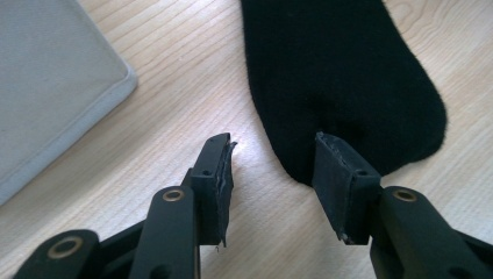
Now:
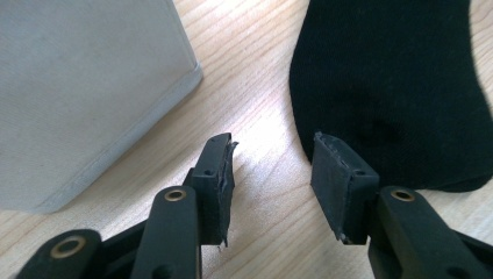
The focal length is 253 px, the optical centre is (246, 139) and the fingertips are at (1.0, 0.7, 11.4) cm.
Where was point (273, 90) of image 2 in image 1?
[207, 98]
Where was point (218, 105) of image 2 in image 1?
[151, 113]
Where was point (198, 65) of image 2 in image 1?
[129, 74]
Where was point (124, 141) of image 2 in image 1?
[49, 151]
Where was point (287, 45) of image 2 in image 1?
[223, 53]
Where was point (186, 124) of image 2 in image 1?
[118, 133]
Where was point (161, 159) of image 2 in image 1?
[89, 170]
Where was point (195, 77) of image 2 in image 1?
[128, 85]
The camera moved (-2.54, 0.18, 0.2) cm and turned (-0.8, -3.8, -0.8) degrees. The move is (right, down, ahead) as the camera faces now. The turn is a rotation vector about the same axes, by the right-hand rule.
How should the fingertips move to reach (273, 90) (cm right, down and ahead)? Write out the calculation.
Same point in image 1: (207, 98)
Lens distortion: small
With the camera's turn undone = (207, 98) rotated by (0.8, 3.8, 0.8) degrees = (225, 94)
Parallax in x = 225 − 273 = -48 px
Pixels from centre = 225 − 246 = -21 px
Depth = (focal length × move right − pixels from centre × move ahead) ÷ parallax = (253 × (-2.54) − (-21) × 0.2) ÷ (-48) = (-642.62 − (-4.2)) ÷ (-48) = -638.42 ÷ (-48) = 13.3 cm
Right of the camera = (x − centre x) × depth ÷ focal length = (273 − 246) × 13.3 ÷ 253 = 1.4 cm
Down from the camera = (y − centre y) × depth ÷ focal length = (90 − 139) × 13.3 ÷ 253 = -2.6 cm
Offset = (right, down, depth) − fingertips = (1.4, -2.6, 13.3) − (1.0, 0.7, 11.4) = (0.4, -3.3, 1.9) cm
Between the fingers? no
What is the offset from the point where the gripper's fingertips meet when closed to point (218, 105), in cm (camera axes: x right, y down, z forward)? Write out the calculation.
Same point in image 1: (151, 113)
Lens distortion: small
With the camera's turn undone = (151, 113) rotated by (0.8, 3.8, 0.8) degrees = (170, 109)
Parallax in x = 170 − 218 = -48 px
Pixels from centre = 170 − 246 = -76 px
Depth = (focal length × move right − pixels from centre × move ahead) ÷ parallax = (253 × (-2.54) − (-76) × 0.2) ÷ (-48) = (-642.62 − (-15.2)) ÷ (-48) = -627.42 ÷ (-48) = 13.1 cm
Right of the camera = (x − centre x) × depth ÷ focal length = (218 − 246) × 13.1 ÷ 253 = -1.4 cm
Down from the camera = (y − centre y) × depth ÷ focal length = (105 − 139) × 13.1 ÷ 253 = -1.8 cm
Offset = (right, down, depth) − fingertips = (-1.4, -1.8, 13.1) − (1.0, 0.7, 11.4) = (-2.4, -2.5, 1.7) cm
Between the fingers? no
